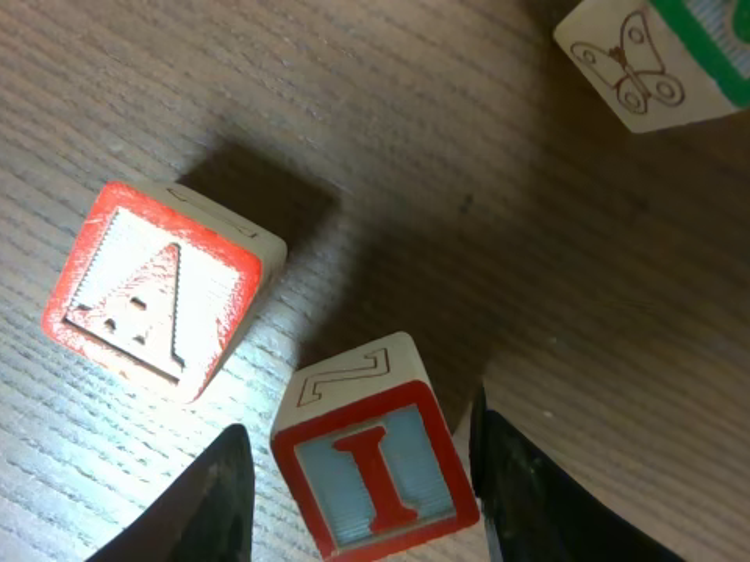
Prompt: How far should I advance the hand so its fingertips are level with the cube located at (680, 60) (cm)? Just the number.
Response: 1.6

Prompt: How far are you from the block located at (367, 461)? Measure from the fingertips. (Unit: cm) Just the number.
Response: 0.9

Prompt: What planar nudge makes the fingers point straight at the cube located at (680, 60) (cm)?
Response: right: 5.2 / up: 7.0

